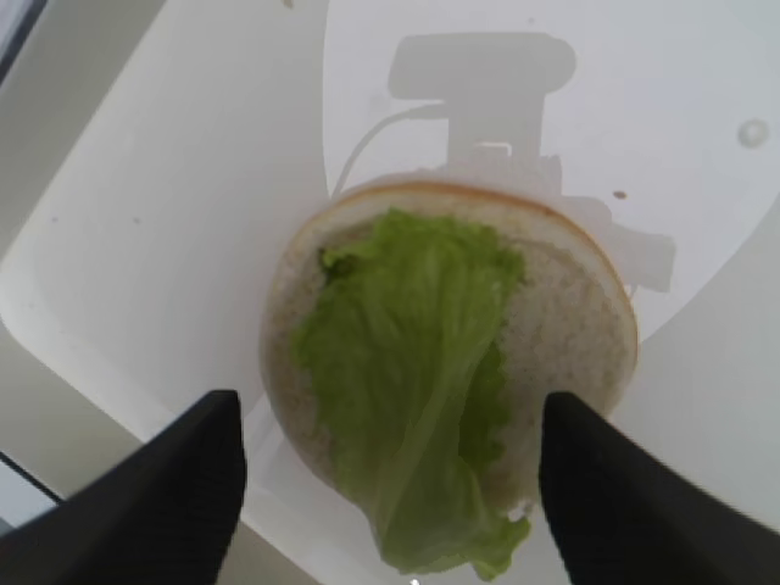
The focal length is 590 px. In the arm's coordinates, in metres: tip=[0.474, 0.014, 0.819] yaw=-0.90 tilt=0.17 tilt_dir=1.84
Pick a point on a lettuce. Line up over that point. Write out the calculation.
Lettuce: pixel (396, 347)
Going straight down, the gripper lands at: (415, 353)
Error right in the image ≈ -0.001 m
Error up in the image ≈ 0.015 m
Image right, in the arm's axes = (cos(yaw), sin(yaw)) = (cos(-0.90), sin(-0.90)) = (0.622, -0.783)
Image up, in the arm's axes = (-sin(yaw), cos(yaw)) = (0.783, 0.622)
Move = error right × image right + error up × image up = -0.001 × (0.622, -0.783) + 0.015 × (0.783, 0.622) = (0.011, 0.010) m
Target = tip + move = (0.474, 0.014) + (0.011, 0.010) = (0.485, 0.024) m
Length of the move = √(0.011² + 0.010²) = 0.015 m
Already lined up (within 0.02 m)? 0.015 < 0.02, so yes
